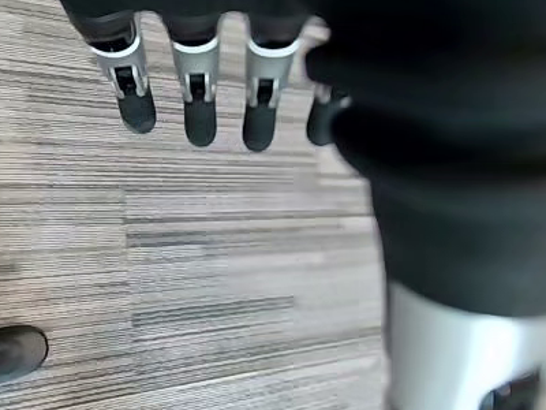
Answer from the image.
Depth-wise, which is further back, point [421, 189] or point [227, 383]? Tell me briefly. My answer is point [227, 383].
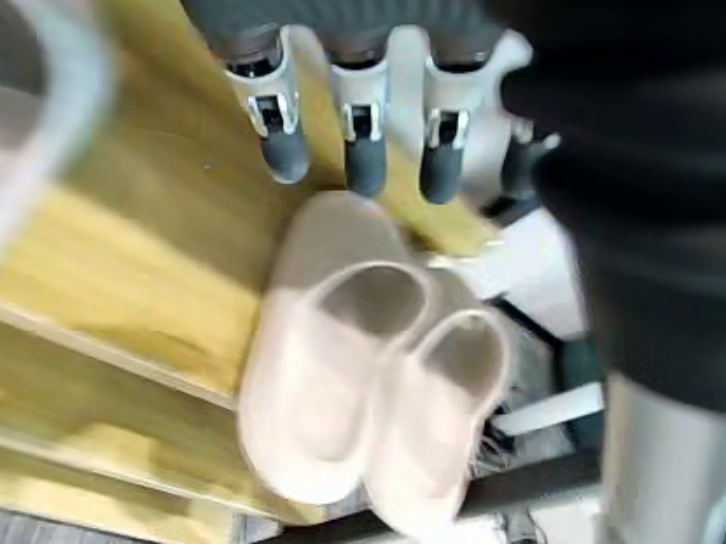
Depth-wise, which is further back, point [648, 417] or point [693, 104]? Tell me briefly. My answer is point [648, 417].
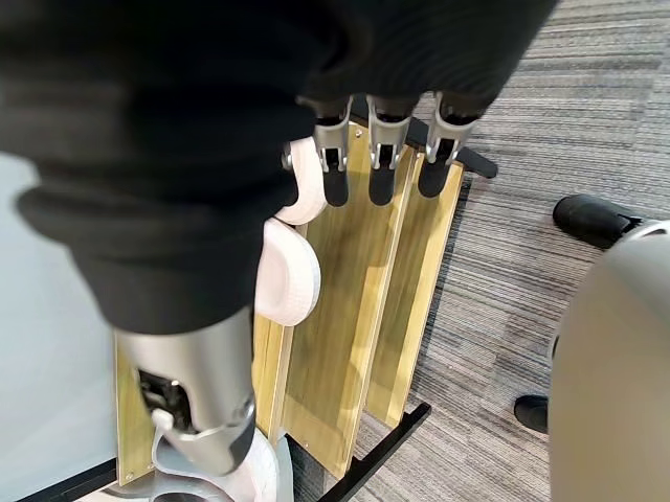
Depth-wise, which is further back, point [521, 158] or point [389, 403]? Tell me briefly. My answer is point [389, 403].
